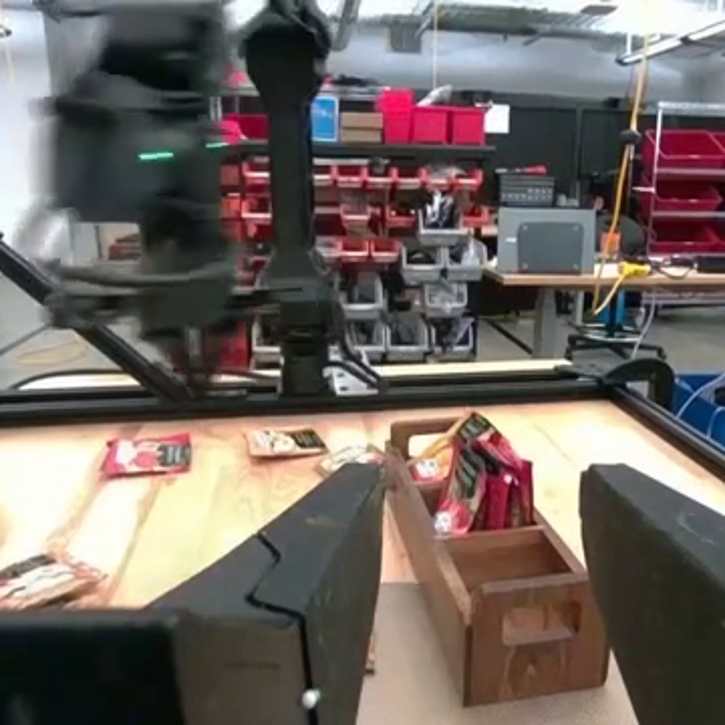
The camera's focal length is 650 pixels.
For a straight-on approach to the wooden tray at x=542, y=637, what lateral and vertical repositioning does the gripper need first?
Right 5 cm and down 19 cm
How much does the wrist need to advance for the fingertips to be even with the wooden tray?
16 cm
